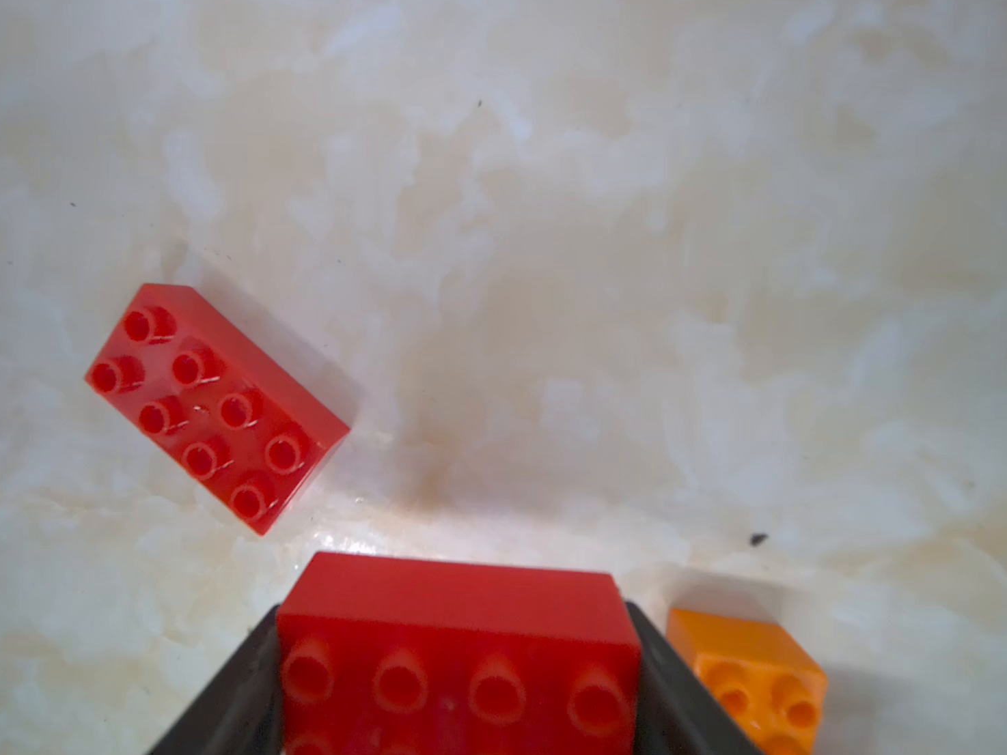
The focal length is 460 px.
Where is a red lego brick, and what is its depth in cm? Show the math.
Pixel: (195, 384)
Edges: (121, 319), (304, 481)
Size in pixels = sqrt((304 - 121)^2 + (481 - 319)^2) = 244 px
Physical size: about 5.8 cm
Depth = focal length * physical size / size in pixels = 460 * 5.8 / 244 = 10.9 cm
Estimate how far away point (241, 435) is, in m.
0.114
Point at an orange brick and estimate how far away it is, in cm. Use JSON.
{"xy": [750, 663], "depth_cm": 11.3}
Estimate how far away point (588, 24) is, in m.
0.117
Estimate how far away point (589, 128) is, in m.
0.120
